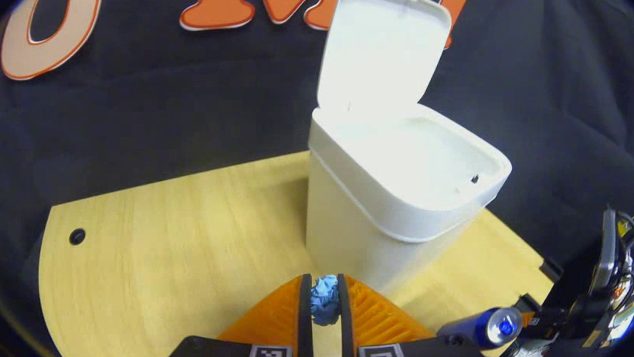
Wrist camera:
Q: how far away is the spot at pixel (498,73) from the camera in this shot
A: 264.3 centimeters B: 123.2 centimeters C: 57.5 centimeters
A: C
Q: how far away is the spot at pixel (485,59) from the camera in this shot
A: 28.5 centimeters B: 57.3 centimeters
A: B
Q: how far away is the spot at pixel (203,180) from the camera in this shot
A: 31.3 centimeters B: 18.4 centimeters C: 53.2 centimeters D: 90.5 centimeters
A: C
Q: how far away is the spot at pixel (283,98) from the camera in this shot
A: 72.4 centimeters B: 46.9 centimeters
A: B
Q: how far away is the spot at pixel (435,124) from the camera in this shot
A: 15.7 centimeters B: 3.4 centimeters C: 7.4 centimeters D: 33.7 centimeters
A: D
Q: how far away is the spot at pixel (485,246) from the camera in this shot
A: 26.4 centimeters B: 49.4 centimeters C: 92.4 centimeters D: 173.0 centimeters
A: B
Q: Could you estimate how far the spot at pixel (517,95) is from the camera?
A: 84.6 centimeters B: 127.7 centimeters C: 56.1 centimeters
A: C
